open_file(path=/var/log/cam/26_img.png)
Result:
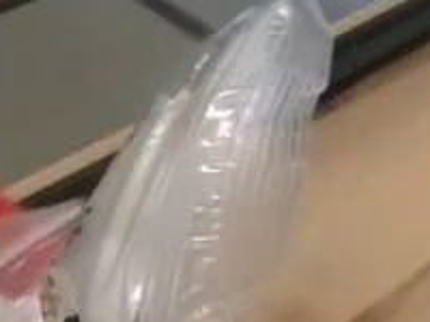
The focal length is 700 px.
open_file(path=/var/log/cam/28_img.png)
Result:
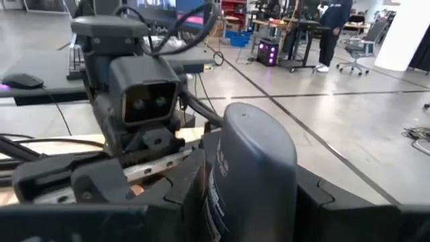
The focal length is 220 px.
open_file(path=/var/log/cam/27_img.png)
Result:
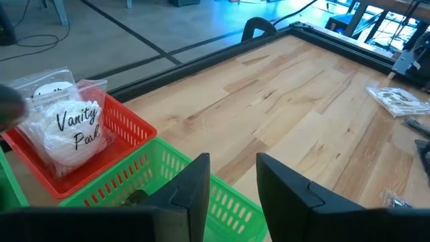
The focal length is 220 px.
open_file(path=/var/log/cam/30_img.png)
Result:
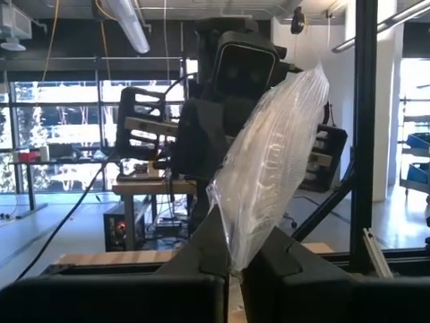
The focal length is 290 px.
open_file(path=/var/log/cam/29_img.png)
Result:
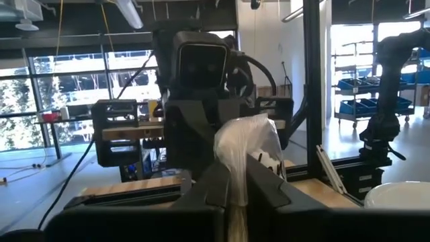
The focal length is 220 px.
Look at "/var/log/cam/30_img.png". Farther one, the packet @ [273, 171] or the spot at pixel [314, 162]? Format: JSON {"result": "spot at pixel [314, 162]"}
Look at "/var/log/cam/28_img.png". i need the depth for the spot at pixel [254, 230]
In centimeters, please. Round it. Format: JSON {"result_cm": 6}
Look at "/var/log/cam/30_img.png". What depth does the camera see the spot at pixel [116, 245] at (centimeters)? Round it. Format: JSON {"result_cm": 237}
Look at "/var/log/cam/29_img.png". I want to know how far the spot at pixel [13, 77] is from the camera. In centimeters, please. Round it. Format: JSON {"result_cm": 386}
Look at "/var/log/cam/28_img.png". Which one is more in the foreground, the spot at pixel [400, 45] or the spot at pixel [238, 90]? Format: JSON {"result": "spot at pixel [238, 90]"}
